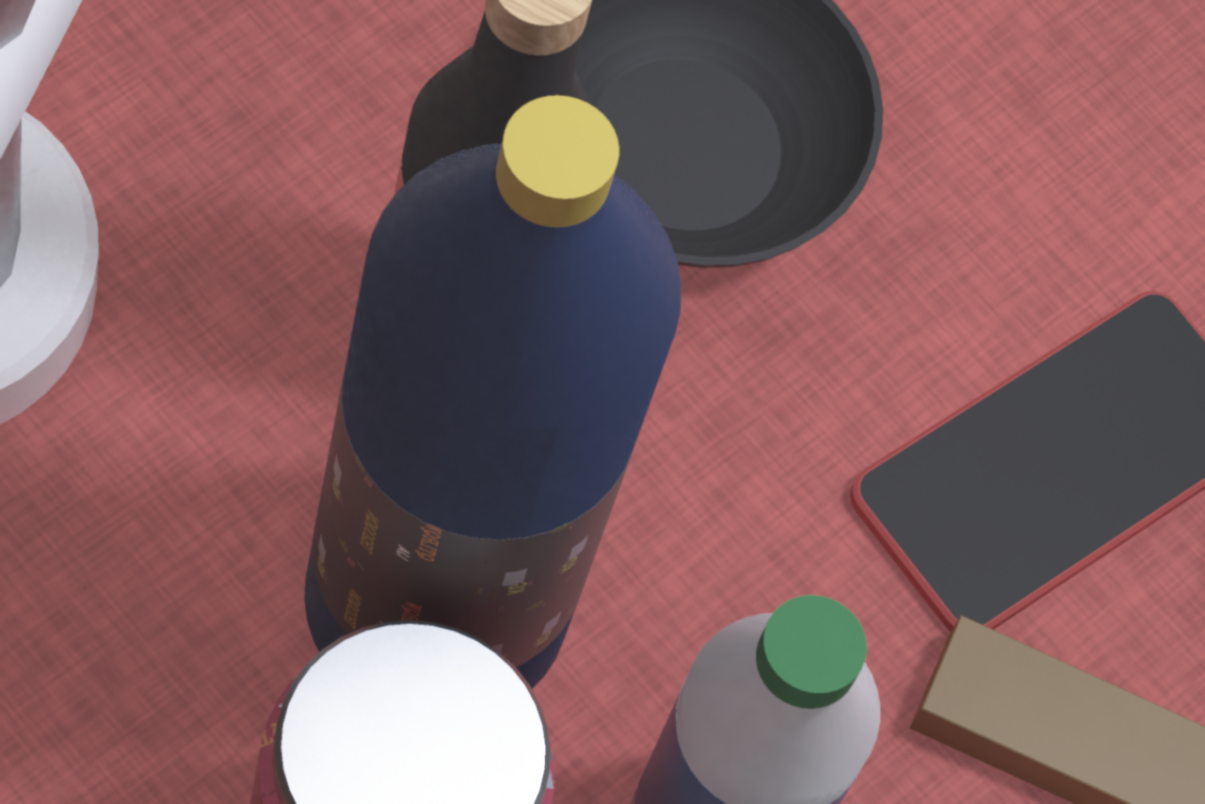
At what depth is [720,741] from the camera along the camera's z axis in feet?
3.67

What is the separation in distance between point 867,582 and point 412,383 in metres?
0.29

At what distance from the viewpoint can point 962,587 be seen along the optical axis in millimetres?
1278

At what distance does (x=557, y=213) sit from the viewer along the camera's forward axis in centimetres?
98.1

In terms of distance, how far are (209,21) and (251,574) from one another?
8.25 inches

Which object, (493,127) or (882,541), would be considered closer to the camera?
(493,127)

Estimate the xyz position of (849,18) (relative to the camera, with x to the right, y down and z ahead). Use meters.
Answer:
(0.089, -0.138, 1.376)

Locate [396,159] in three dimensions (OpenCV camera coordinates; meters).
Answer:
(-0.071, -0.084, 1.326)

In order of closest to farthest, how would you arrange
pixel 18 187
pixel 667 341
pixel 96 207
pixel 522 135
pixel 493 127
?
1. pixel 522 135
2. pixel 667 341
3. pixel 493 127
4. pixel 18 187
5. pixel 96 207

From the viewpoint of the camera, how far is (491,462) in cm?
105.3

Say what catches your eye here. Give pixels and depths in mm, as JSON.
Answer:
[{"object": "bottle", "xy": [770, 713], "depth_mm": 1104}, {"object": "phone", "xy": [1046, 466], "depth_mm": 1302}]

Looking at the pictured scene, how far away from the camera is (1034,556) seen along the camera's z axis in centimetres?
128.7

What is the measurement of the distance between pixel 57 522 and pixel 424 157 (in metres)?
0.19

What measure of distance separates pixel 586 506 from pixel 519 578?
41 mm

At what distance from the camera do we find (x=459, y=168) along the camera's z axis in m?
1.03

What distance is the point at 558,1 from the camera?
1.09 meters

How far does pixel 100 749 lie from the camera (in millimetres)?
1221

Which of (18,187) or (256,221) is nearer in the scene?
(18,187)
